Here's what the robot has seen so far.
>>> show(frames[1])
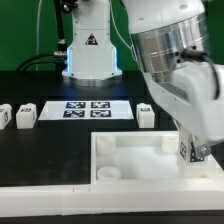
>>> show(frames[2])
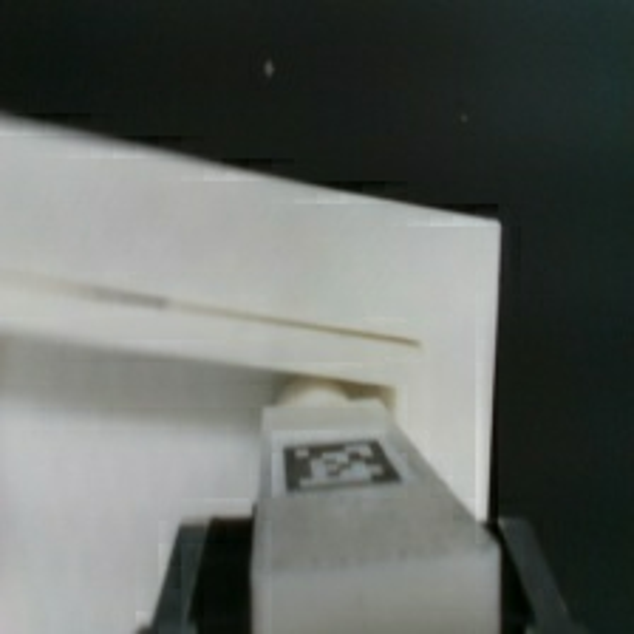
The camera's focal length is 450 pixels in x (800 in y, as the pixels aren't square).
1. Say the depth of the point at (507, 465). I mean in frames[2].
15.2 cm
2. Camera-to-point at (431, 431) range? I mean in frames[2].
12.1 cm
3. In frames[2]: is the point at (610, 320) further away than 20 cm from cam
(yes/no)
no
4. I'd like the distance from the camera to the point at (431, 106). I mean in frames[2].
14.9 cm
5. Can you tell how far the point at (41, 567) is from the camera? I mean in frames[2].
14.2 cm
